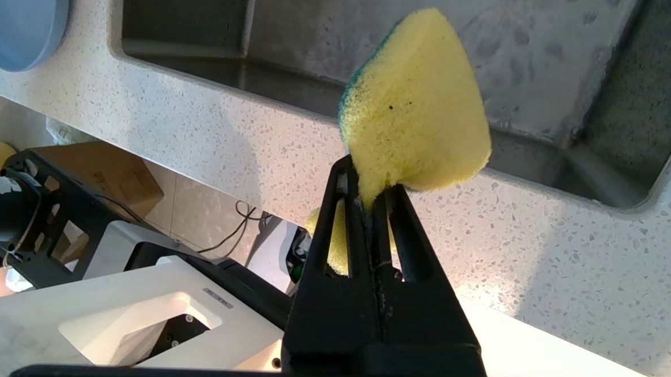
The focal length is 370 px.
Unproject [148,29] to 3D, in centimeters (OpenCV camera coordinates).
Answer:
(-22.3, -18.9, 42.5)

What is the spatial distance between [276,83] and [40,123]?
204.0 centimetres

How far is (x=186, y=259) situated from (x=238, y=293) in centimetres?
8.2

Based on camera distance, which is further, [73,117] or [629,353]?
[73,117]

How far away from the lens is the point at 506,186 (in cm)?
26.4

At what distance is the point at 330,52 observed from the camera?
1.709 ft

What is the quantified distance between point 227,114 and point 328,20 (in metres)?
0.252

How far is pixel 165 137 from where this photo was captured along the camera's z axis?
0.384 metres

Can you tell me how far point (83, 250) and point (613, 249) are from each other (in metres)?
0.569

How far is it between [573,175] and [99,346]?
43.4 cm

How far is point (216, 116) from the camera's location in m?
0.352

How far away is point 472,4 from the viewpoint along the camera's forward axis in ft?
1.435

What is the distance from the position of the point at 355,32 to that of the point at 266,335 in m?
0.400

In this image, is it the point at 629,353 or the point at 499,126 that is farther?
the point at 499,126

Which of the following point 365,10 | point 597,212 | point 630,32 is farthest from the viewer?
point 365,10

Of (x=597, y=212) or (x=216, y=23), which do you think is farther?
(x=216, y=23)

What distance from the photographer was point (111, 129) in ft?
1.361

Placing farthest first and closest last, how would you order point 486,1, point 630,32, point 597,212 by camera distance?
point 486,1 > point 630,32 > point 597,212

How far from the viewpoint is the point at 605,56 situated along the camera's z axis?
398mm

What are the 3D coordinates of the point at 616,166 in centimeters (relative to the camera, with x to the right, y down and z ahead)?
(23.1, -1.8, 30.6)

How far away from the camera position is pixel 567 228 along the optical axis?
254 millimetres

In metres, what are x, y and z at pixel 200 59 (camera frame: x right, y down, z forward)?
(-0.182, -0.173, 0.483)

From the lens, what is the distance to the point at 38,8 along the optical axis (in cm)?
41.3
